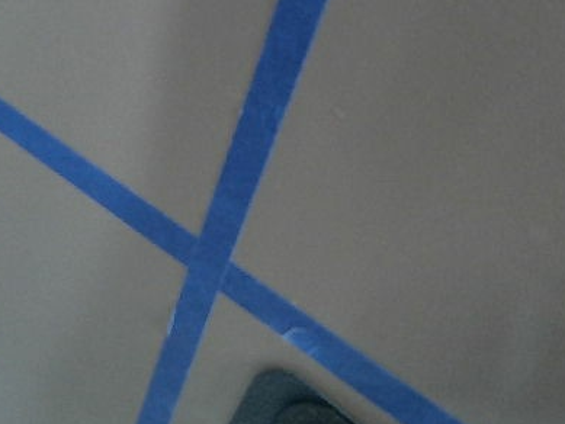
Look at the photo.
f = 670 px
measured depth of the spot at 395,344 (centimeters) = 15.3
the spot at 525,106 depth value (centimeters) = 12.0
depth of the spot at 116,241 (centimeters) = 18.9
